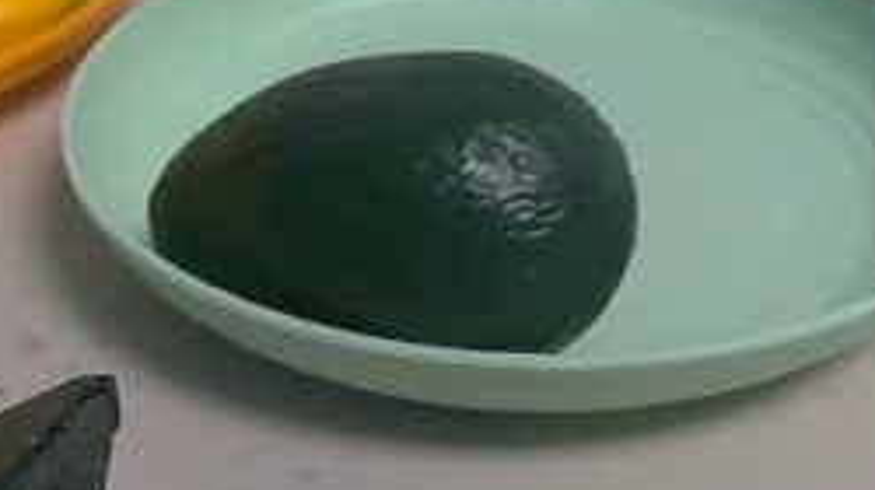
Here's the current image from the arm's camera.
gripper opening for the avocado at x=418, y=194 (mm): 51
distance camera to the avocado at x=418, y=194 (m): 0.229
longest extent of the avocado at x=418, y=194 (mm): 85
